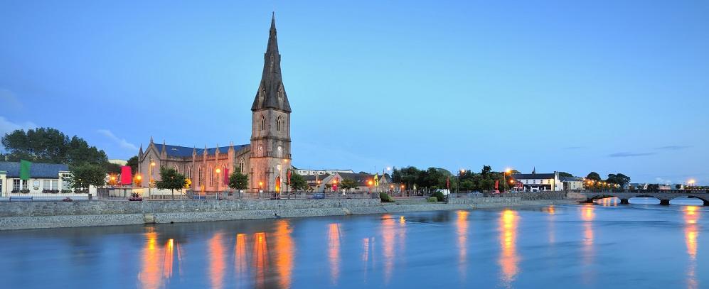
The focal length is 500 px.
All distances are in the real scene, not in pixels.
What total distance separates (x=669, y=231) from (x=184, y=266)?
4922 cm

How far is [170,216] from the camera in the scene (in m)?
51.7

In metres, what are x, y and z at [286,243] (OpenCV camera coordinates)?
(-5.24, 7.59, 38.78)

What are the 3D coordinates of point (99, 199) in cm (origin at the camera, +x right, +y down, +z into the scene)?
(-2624, 563, 5191)

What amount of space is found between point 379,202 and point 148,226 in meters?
37.8

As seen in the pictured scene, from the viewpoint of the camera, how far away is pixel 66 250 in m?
33.1

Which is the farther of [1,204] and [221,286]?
[1,204]

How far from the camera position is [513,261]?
32.4 m

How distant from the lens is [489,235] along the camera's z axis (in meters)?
47.9

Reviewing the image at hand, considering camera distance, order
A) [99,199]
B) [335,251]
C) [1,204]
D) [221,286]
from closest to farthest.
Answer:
[221,286], [335,251], [1,204], [99,199]

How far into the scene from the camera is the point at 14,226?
4159cm

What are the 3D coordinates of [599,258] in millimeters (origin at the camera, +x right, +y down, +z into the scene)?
(16564, 7730, 34094)

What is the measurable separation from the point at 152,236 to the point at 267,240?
30.3 ft

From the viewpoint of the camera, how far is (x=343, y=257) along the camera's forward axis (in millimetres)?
33125

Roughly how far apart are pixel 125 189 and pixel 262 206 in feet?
67.1

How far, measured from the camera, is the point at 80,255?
102ft

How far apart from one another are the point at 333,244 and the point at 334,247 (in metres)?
1.51

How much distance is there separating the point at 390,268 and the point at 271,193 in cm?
4775

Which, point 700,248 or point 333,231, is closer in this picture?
point 700,248

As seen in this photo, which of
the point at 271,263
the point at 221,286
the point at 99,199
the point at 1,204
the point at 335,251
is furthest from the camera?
the point at 99,199

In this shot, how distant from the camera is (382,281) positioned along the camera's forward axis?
25.4 m

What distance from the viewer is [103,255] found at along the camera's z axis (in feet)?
103

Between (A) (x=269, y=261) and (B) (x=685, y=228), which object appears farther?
(B) (x=685, y=228)
